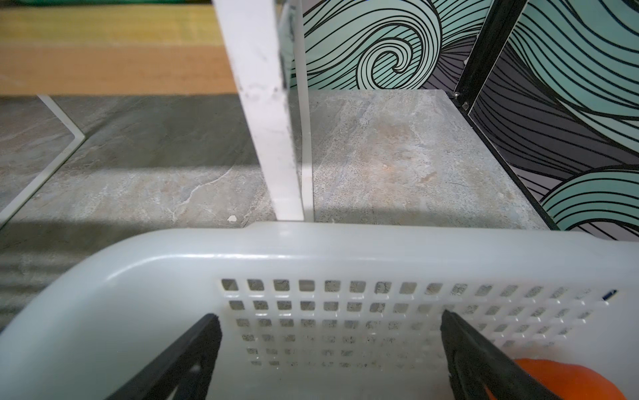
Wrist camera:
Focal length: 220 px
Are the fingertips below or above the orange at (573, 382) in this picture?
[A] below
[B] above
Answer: [B] above
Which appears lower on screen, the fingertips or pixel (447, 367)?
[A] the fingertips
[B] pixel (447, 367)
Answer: [B] pixel (447, 367)
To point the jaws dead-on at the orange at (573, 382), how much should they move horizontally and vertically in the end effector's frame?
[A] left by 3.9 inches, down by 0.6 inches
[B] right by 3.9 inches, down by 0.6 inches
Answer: [B] right by 3.9 inches, down by 0.6 inches
